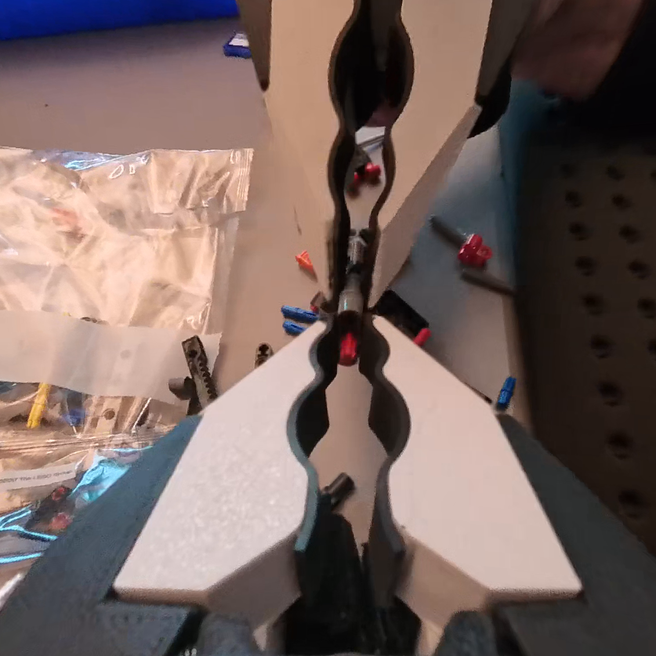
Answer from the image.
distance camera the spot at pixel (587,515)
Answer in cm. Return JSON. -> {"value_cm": 6.9}
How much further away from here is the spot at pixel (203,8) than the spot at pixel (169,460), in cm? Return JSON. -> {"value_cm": 34.3}
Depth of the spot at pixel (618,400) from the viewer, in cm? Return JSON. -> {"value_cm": 17.8}
